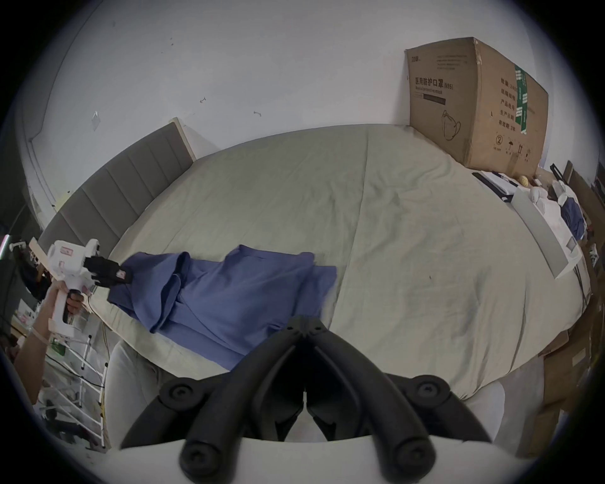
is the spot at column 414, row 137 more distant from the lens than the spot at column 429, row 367 yes
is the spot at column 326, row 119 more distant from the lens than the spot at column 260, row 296 yes
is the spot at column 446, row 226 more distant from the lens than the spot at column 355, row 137 no
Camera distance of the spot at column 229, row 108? 85.6 cm
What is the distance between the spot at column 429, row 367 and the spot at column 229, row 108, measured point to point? 136.3 cm
